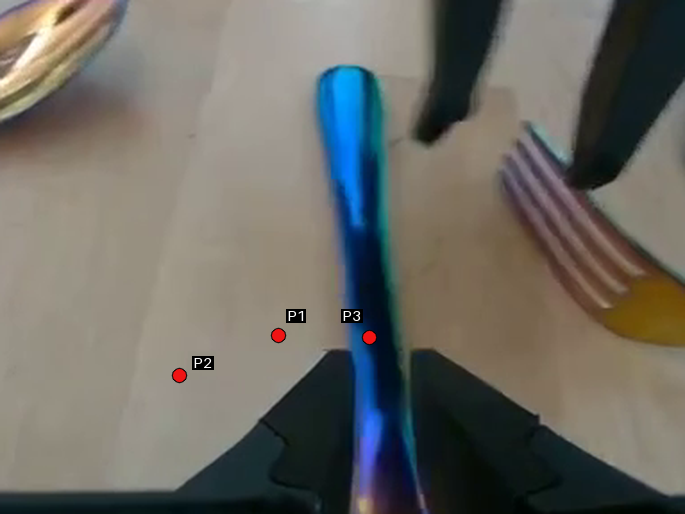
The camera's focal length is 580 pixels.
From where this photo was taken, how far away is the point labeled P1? 5.1 in
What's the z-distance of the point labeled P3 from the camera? 4.9 in
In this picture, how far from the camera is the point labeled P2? 4.8 in
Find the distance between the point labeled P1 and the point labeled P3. 0.8 in
